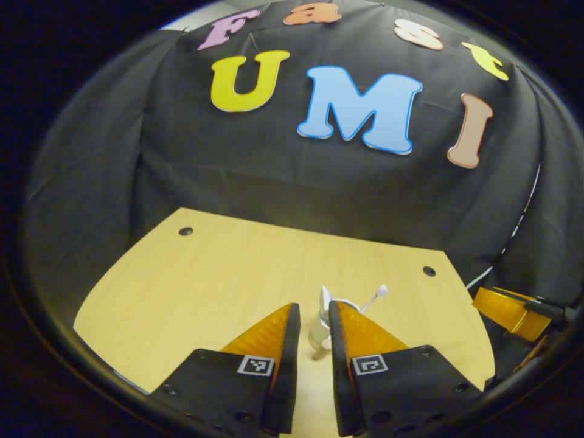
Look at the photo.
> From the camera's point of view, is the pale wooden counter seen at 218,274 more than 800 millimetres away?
No
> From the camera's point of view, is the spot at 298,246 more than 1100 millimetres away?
No
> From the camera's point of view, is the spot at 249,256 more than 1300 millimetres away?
No
